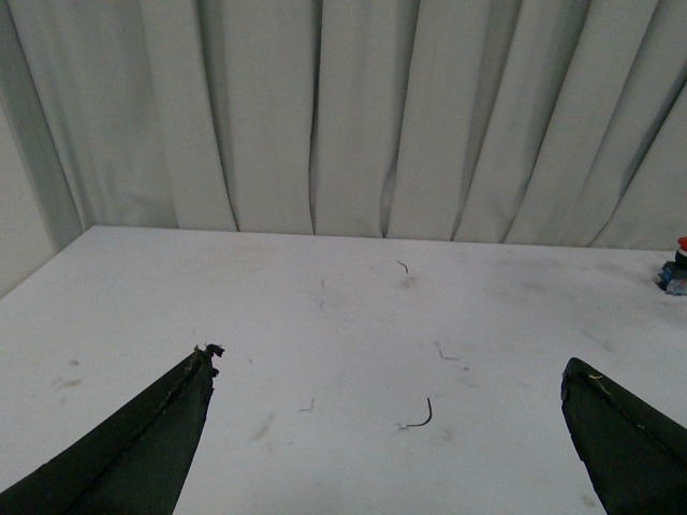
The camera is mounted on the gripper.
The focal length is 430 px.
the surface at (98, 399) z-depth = 404mm.
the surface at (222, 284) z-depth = 574mm.
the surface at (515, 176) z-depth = 621mm.
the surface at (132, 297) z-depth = 546mm.
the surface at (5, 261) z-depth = 547mm.
